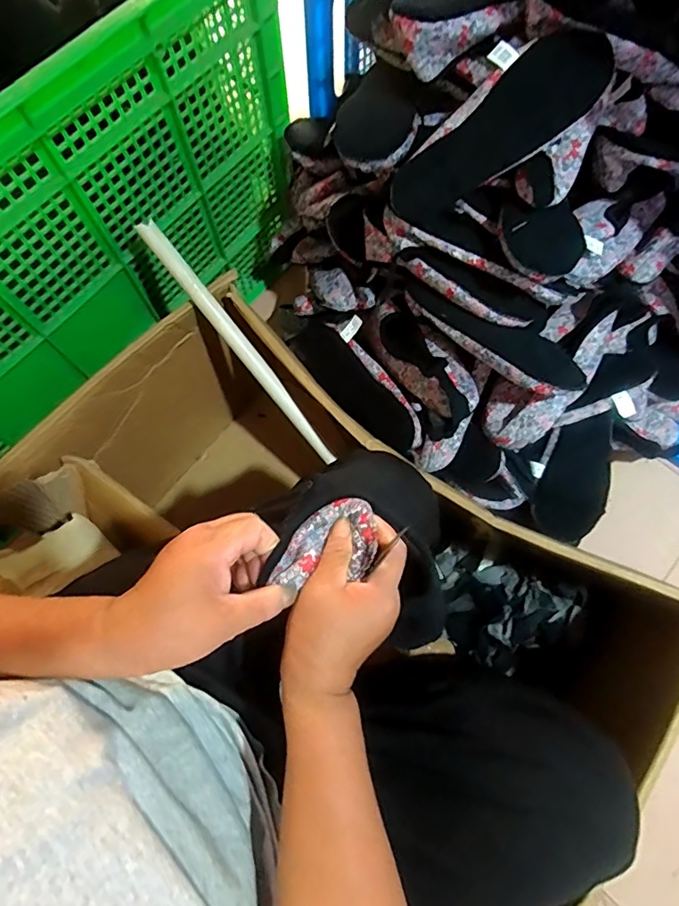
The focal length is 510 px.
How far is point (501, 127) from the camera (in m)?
0.549
